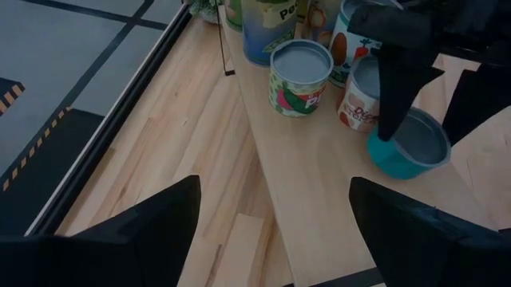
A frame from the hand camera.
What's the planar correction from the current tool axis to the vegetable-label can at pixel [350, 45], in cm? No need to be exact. 8 centimetres to the right, then 6 centimetres up.
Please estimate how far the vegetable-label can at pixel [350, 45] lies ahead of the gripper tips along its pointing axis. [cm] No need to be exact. 19 centimetres.
